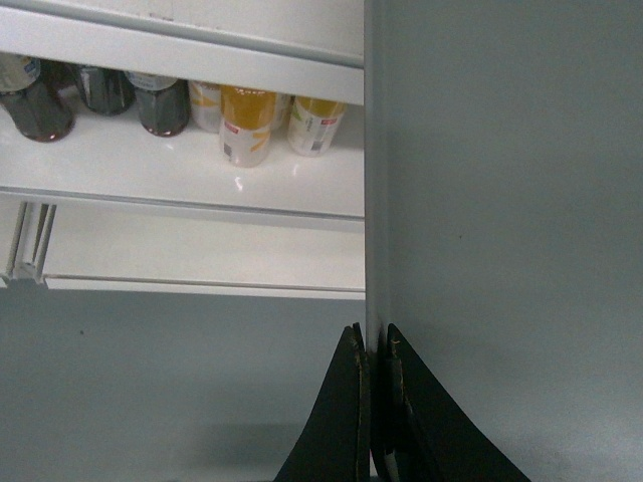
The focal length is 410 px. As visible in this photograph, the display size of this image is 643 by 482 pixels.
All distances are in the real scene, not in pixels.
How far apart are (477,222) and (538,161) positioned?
0.033m

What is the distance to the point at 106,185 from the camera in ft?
1.691

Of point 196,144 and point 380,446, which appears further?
point 196,144

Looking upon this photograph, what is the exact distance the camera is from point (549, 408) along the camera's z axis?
0.335 feet

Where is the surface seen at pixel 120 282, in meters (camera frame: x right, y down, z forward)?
(-0.386, 0.063, 0.740)

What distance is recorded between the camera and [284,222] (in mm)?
567

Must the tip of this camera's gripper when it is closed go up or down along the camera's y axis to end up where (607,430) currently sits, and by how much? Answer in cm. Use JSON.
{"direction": "down", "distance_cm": 2.5}

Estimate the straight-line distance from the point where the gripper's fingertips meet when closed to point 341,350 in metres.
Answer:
0.016

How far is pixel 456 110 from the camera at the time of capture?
12.5 centimetres

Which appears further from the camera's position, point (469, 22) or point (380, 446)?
point (469, 22)

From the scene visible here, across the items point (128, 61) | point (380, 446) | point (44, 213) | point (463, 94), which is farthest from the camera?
point (44, 213)

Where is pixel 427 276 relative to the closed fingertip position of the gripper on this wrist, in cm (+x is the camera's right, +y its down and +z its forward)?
(1.8, -1.5, 0.9)

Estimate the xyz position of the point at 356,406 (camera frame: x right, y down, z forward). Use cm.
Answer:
(0.5, 2.8, 7.2)

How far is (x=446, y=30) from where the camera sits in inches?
5.43

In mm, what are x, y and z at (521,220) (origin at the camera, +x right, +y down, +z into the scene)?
(57, -8, 120)

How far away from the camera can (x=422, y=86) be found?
0.129 meters

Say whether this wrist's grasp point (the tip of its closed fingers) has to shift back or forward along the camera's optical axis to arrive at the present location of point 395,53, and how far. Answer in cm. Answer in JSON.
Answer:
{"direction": "forward", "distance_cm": 3.4}

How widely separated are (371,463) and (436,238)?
0.061 metres

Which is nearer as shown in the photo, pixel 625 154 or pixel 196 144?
pixel 625 154

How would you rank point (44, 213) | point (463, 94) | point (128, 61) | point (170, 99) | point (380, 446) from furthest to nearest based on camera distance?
point (44, 213), point (170, 99), point (128, 61), point (463, 94), point (380, 446)

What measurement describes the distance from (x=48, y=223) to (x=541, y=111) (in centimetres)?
82.8

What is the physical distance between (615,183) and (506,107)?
0.047 m

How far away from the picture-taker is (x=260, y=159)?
54.1 centimetres

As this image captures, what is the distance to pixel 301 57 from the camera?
282mm

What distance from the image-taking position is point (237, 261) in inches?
30.56

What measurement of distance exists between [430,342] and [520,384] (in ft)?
0.084
